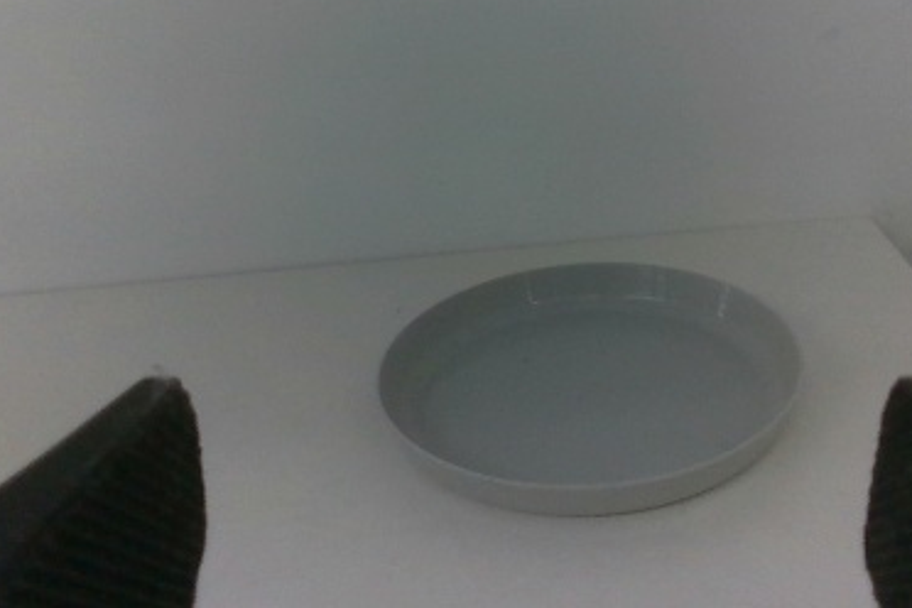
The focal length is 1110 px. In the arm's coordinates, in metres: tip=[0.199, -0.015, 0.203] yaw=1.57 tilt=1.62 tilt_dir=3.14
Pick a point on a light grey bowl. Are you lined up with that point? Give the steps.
Light grey bowl: at (589, 386)
Spot straight below the gripper: below the picture
Gap right in the picture ~ 0.024 m
Gap up in the picture ~ 0.352 m
Picture right, in the arm's axes = (cos(yaw), sin(yaw)) = (cos(1.57), sin(1.57)) = (0.001, 1.000)
Picture up, in the arm's axes = (-sin(yaw), cos(yaw)) = (-1.000, 0.001)
Move = gap right * picture right + gap up * picture up = 0.024 * (0.001, 1.000) + 0.352 * (-1.000, 0.001) = (-0.352, 0.024) m
Goal = tip + move = (0.199, -0.015) + (-0.352, 0.024) = (-0.153, 0.009) m
Distance to move = sqrt((-0.352)**2 + 0.024**2) = 0.353 m
Lined up (within 0.02 m)? 0.353 >= 0.02, so no
